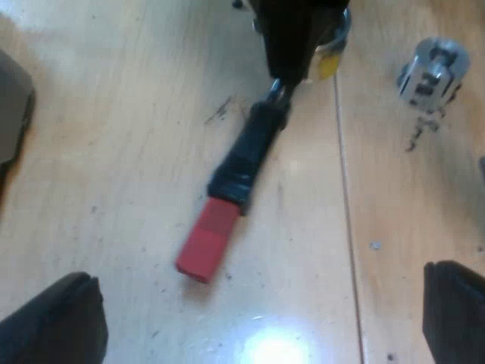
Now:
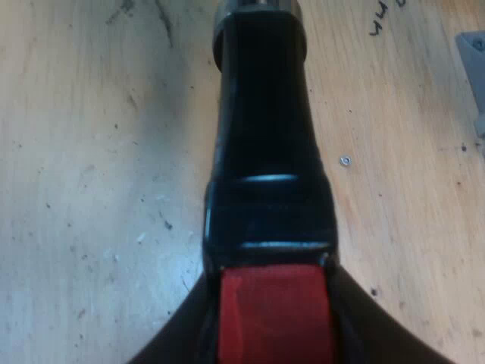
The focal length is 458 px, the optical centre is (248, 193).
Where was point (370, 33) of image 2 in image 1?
[406, 149]
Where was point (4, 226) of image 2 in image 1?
[109, 261]
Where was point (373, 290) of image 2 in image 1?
[389, 355]
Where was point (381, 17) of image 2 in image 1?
[416, 137]
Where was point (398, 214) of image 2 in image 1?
[417, 295]
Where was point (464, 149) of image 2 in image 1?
[480, 249]
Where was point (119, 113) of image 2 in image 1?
[203, 188]
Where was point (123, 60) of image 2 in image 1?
[212, 150]
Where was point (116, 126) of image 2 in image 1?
[200, 197]
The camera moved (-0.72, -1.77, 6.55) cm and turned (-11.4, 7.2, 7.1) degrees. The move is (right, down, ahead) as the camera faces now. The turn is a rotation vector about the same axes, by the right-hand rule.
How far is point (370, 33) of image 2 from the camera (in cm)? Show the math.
In image 1: (406, 149)
Lens distortion: small
Corrected for the turn = (406, 149) rotated by (11.4, -7.2, -7.1) degrees = (337, 41)
Disparity in x = 337 - 370 = -33 px
Pixels from centre = 337 - 248 = 89 px
Depth = (focal length * move right - pixels from centre * move ahead) / disparity = (458 * (-0.72) - 89 * 6.55) / (-33) = (-329.76 - 582.95) / (-33) = -912.71 / (-33) = 27.7 cm
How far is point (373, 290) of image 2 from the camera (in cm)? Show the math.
In image 1: (389, 355)
Lens distortion: small
Corrected for the turn = (389, 355) rotated by (11.4, -7.2, -7.1) degrees = (335, 241)
Disparity in y = 241 - 290 = -49 px
Pixels from centre = 241 - 193 = 48 px
Depth = (focal length * move down - pixels from centre * move ahead) / disparity = (458 * (-1.77) - 48 * 6.55) / (-49) = (-810.66 - 314.4) / (-49) = -1125.06 / (-49) = 23.0 cm
